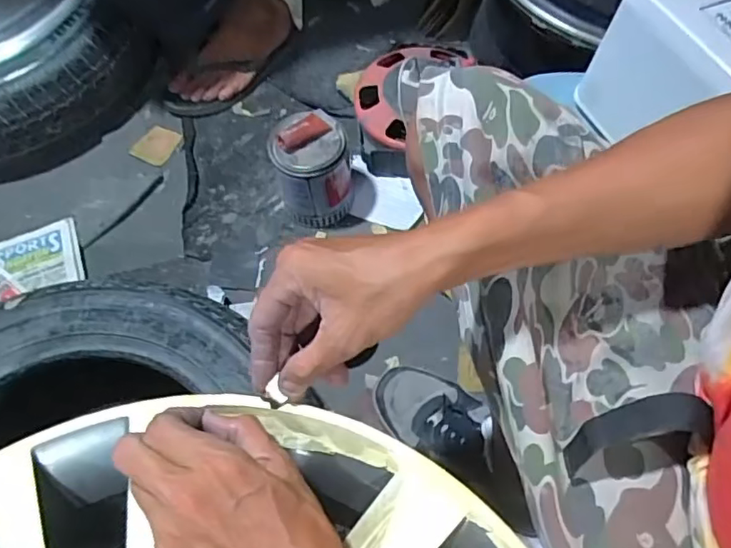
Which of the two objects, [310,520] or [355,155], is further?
[355,155]

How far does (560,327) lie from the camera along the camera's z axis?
1.341 ft

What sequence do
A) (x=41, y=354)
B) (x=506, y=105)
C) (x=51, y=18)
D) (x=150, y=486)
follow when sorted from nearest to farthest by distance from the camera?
(x=150, y=486) < (x=506, y=105) < (x=41, y=354) < (x=51, y=18)

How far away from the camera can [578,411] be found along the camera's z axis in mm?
391

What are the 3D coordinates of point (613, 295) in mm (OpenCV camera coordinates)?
(180, 16, 410)

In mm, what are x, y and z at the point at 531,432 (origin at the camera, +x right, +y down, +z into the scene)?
(108, 102, 368)

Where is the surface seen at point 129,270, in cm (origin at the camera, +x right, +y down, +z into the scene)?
(-34.3, -0.5, 83.8)

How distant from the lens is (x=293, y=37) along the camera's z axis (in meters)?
1.031

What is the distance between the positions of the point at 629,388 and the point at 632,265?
87mm

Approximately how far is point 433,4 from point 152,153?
20.65 inches

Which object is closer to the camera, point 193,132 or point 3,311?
point 3,311

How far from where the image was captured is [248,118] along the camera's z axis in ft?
3.120

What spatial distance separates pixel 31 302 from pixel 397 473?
0.506 meters

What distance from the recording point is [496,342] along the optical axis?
0.403 metres

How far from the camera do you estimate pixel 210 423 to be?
35.2 cm

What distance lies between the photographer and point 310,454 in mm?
377

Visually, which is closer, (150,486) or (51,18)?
(150,486)

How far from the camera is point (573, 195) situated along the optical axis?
0.332m

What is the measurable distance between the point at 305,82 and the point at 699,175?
2.583ft

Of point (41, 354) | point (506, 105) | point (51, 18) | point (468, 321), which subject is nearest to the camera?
point (506, 105)

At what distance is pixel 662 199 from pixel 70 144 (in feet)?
2.856

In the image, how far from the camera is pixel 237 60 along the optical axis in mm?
956

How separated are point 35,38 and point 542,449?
0.864 meters
